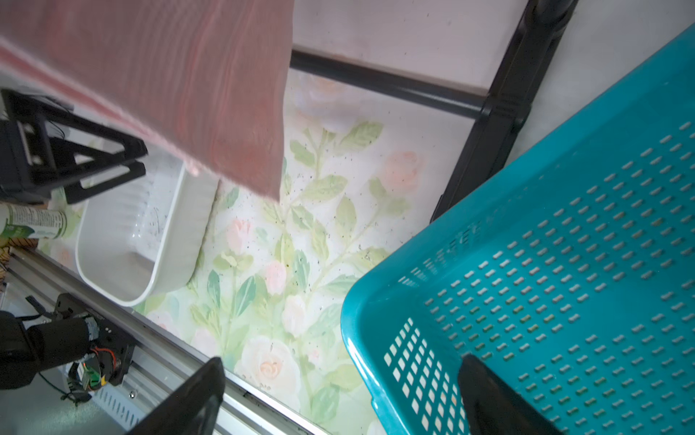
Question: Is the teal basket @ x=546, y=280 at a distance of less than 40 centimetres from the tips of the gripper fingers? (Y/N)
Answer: Y

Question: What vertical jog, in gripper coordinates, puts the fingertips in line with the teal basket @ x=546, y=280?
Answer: down: 5.0 centimetres

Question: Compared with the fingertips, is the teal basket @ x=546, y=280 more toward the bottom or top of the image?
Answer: top

